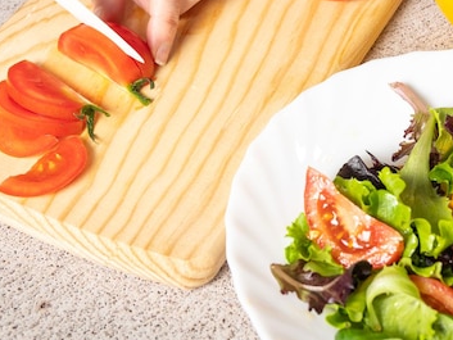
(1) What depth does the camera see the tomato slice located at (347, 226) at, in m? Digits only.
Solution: 0.778
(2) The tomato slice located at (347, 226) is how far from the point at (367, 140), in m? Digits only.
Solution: 0.089
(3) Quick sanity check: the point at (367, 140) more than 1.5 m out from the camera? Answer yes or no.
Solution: No
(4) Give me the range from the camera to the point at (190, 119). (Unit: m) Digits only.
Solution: 0.892
